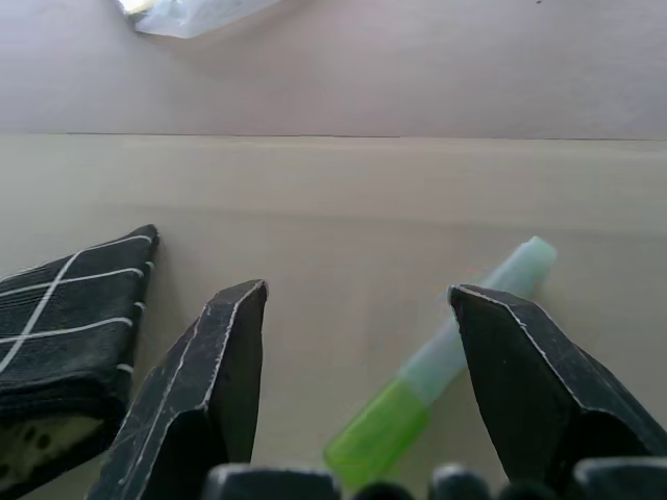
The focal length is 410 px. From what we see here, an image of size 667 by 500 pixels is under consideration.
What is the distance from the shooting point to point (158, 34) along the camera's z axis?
28.5cm

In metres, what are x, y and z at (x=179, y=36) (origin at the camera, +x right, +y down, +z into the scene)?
(-0.100, -0.142, 0.272)

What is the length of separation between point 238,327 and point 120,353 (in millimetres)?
88

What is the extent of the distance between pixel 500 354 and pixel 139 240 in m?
0.16

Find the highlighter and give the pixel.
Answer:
(438, 360)

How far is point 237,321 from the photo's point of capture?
74mm

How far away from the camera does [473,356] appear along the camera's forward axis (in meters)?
0.09

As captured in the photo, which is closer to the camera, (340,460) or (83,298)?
(340,460)

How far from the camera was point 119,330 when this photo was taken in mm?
146

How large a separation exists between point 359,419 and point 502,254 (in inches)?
3.24

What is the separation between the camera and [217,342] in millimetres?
67

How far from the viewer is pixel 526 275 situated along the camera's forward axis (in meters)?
0.14

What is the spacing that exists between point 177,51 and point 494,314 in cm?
28.1

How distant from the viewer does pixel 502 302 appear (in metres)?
0.08

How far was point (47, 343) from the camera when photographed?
0.14 m

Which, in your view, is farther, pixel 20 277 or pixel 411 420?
pixel 20 277

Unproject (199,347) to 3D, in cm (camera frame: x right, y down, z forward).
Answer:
(-2.1, 1.6, 6.6)

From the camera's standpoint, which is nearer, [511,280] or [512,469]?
[512,469]
